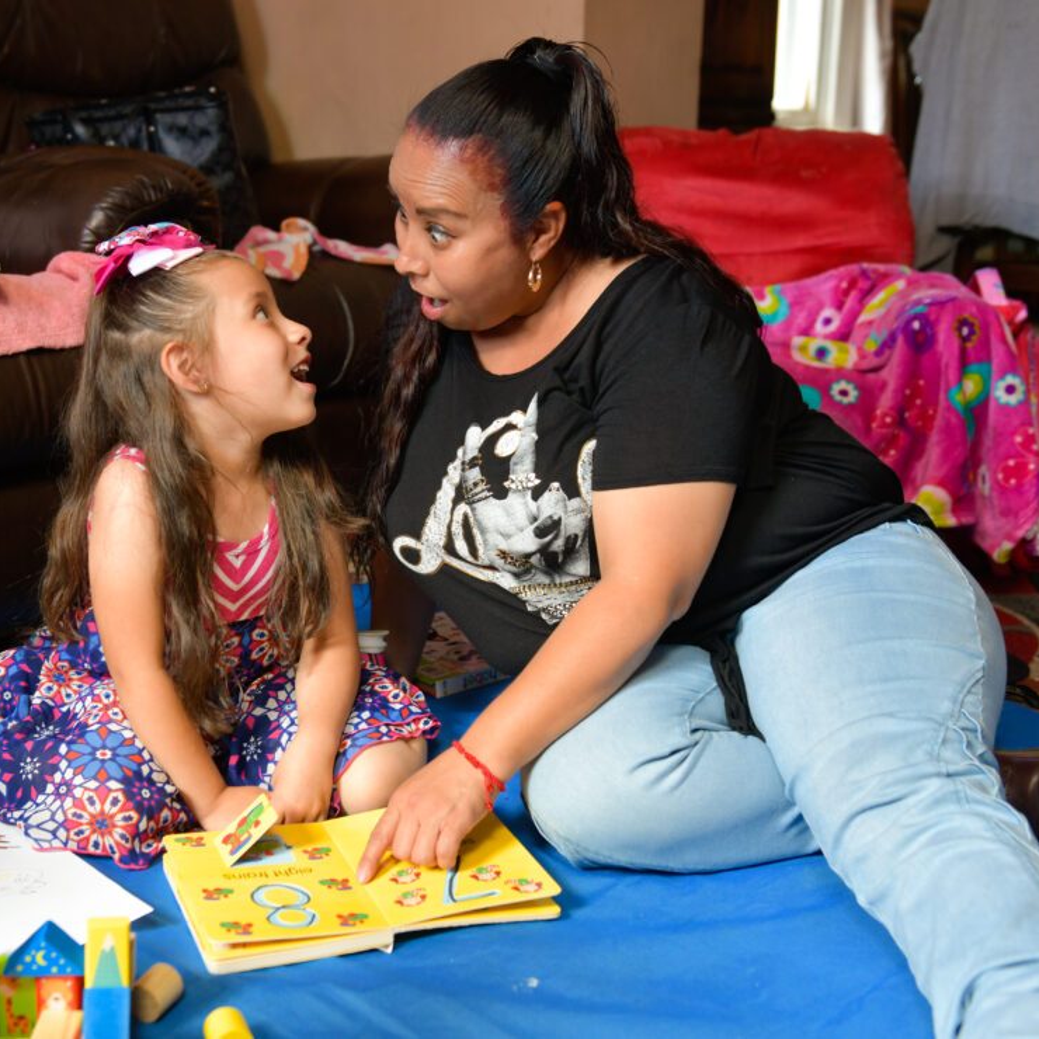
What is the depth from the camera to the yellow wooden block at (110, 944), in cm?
87.9
